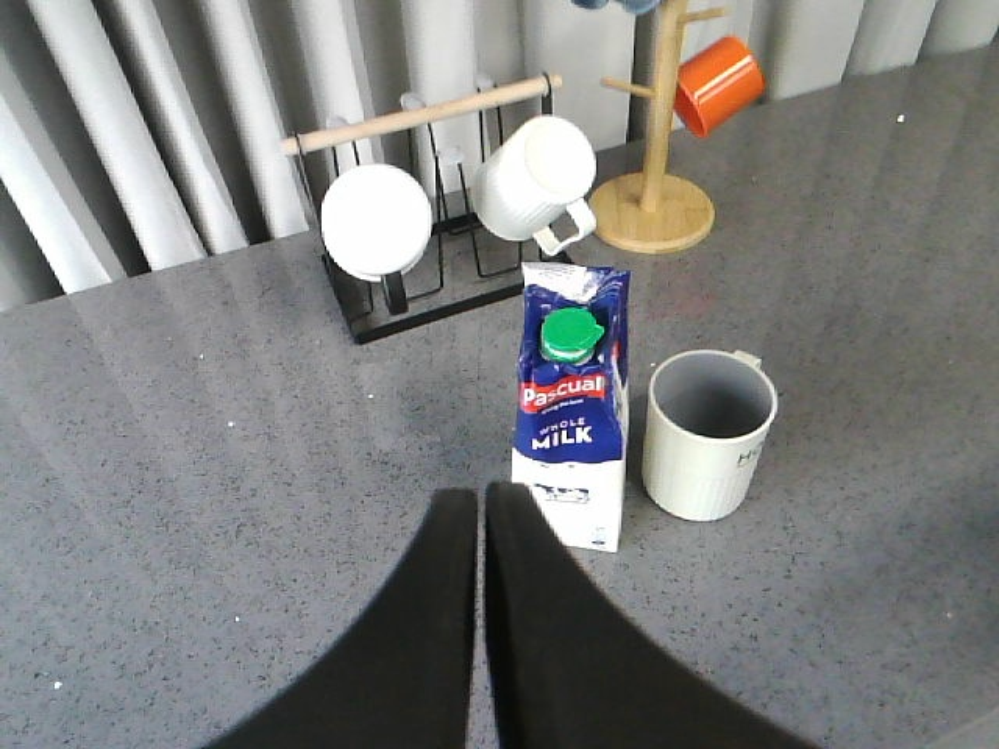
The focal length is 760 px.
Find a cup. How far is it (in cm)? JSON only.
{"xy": [712, 398], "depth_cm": 55.9}
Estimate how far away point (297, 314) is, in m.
0.732
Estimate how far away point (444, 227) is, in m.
0.801
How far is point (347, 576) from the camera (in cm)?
53.8
